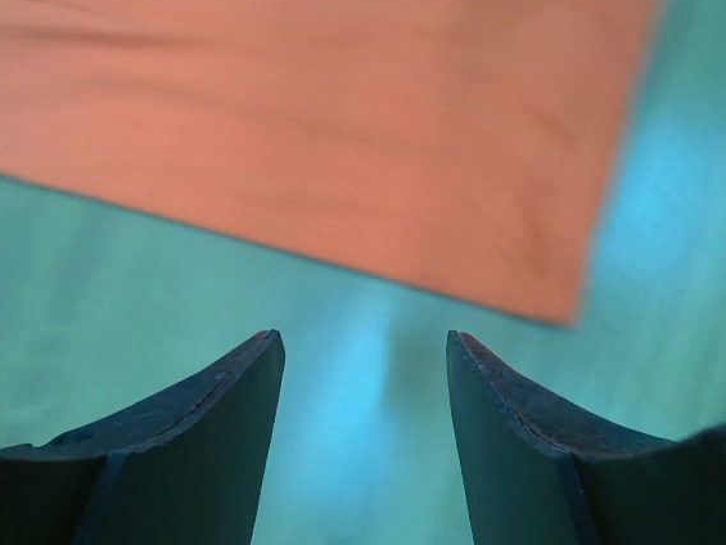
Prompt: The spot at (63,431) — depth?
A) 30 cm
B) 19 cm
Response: A

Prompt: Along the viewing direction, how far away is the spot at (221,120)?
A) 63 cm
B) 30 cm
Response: B

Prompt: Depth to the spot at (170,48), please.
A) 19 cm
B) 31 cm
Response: B

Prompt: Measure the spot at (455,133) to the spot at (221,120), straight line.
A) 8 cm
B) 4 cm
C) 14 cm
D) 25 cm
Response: C

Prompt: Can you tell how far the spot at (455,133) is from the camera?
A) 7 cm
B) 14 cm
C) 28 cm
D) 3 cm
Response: C

